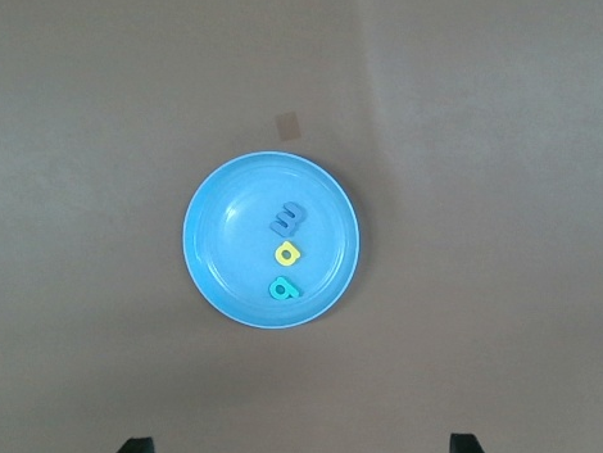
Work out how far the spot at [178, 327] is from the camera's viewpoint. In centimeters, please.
60.3 centimeters.
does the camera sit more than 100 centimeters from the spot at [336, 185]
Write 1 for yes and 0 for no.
0
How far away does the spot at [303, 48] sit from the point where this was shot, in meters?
0.569 meters.
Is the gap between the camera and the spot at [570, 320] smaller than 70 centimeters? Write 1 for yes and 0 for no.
1
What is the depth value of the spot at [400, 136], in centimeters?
56.2 centimeters.
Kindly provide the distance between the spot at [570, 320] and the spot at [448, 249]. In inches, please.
6.5 inches.
